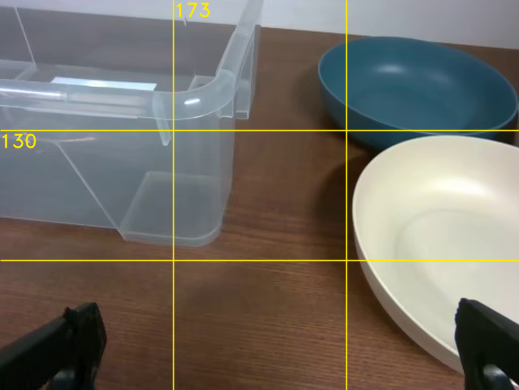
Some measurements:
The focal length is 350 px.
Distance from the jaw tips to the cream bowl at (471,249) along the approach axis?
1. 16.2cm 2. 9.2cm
1. 16.2cm
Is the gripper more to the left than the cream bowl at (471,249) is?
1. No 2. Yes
2. Yes
